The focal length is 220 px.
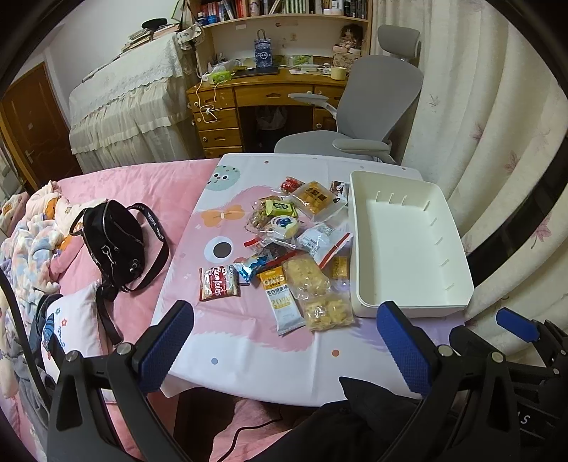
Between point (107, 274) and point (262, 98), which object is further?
point (262, 98)

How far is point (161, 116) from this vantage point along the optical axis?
3.850 ft

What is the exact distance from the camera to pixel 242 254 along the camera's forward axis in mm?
463

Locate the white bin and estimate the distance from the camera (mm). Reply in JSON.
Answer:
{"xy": [458, 248], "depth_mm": 352}

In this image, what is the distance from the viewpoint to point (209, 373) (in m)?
0.324

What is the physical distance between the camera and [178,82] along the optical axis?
1114 millimetres

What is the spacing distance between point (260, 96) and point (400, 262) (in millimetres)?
1258

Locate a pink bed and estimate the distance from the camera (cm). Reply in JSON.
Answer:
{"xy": [141, 185], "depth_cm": 83.7}

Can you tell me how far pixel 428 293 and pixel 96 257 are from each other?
87.1 centimetres

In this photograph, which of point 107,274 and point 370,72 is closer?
point 107,274

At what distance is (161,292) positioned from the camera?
0.419m

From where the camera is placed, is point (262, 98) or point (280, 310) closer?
point (280, 310)

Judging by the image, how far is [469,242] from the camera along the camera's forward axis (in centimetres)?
36.0

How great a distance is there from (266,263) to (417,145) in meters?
0.659

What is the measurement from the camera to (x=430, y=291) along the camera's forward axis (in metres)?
0.382

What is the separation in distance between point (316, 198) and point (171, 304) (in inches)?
15.44

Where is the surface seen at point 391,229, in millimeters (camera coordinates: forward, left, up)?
(479, -259, 29)

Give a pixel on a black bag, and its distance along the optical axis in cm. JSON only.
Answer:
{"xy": [113, 245], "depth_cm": 50.4}

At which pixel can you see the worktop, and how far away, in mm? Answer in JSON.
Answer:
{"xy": [248, 341], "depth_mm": 359}

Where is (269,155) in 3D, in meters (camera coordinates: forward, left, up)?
(0.669, 0.042, 0.274)

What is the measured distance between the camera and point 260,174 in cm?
61.6
